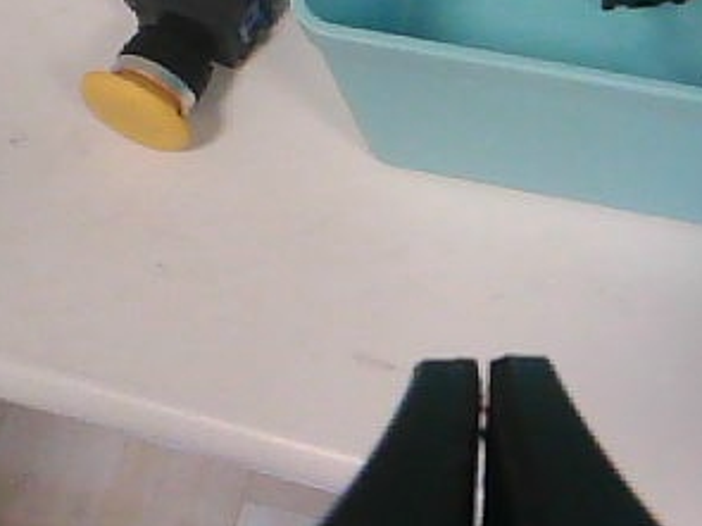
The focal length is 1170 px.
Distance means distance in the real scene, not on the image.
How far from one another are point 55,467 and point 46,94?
0.78 meters

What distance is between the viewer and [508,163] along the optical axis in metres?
0.36

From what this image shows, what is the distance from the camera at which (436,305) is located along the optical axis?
1.226ft

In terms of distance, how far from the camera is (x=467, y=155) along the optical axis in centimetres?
36.0

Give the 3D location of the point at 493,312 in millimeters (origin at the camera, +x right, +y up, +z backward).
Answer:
(45, -16, -371)

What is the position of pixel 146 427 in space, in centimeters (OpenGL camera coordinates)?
(-6.1, -4.9, -37.3)

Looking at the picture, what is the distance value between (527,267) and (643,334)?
0.139 feet

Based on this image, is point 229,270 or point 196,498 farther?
point 196,498

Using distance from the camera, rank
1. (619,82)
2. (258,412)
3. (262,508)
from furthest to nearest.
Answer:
(262,508)
(258,412)
(619,82)

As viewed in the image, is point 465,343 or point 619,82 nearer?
point 619,82

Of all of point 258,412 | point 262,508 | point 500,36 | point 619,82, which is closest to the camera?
point 619,82

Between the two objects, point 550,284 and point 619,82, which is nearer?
point 619,82

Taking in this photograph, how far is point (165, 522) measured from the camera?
43.68 inches

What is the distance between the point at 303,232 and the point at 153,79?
0.07 meters

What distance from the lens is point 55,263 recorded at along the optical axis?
390 millimetres

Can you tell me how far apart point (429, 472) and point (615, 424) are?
278 mm

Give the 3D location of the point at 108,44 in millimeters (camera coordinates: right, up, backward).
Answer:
(-84, 77, -417)

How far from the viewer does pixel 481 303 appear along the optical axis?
0.37 m

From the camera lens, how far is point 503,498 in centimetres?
9.4

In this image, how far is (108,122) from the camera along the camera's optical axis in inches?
15.55

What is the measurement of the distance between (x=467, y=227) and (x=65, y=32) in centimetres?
15.9

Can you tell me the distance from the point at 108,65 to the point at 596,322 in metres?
0.19

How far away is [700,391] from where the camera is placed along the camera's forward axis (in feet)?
1.17
